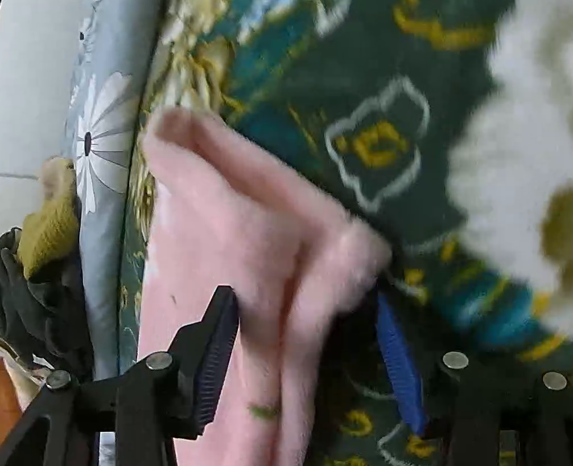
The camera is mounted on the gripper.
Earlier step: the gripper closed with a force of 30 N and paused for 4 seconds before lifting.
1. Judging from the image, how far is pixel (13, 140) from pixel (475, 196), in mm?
1759 mm
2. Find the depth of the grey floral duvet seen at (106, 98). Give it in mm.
362 mm
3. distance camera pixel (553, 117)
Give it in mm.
72 mm
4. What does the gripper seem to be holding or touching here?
A piece of pink fabric
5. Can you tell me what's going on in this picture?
A close-up shows black gripper parts around a folded pink cloth lying on a dark floral fabric, with a pale daisy-patterned fabric off to the left.
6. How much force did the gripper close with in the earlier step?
30 N
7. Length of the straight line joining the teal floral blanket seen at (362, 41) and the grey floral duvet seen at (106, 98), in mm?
355 mm
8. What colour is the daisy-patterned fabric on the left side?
It is a pale bluish grey.
